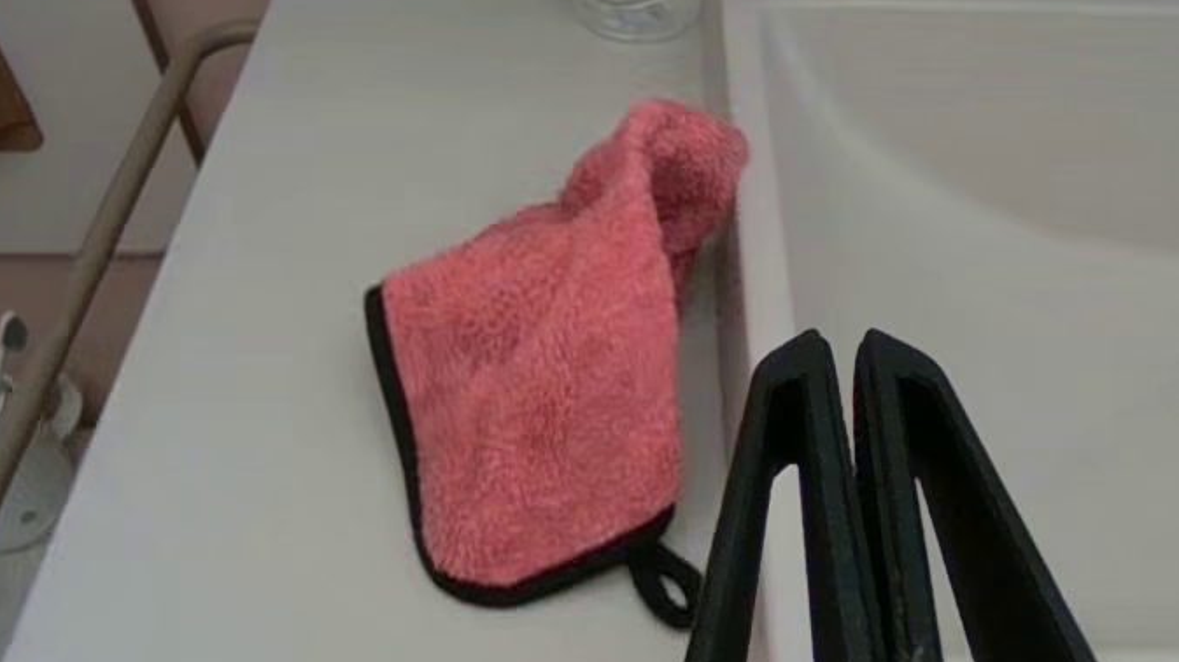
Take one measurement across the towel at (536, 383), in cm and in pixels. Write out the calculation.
Real size ≈ 14.4 cm
Endpoints: (508, 605), (562, 186)
Apparent size = √((562 − 508)² + (605 − 186)²) = 422 px
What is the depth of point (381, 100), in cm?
53.8
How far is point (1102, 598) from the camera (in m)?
0.429
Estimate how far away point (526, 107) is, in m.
0.542
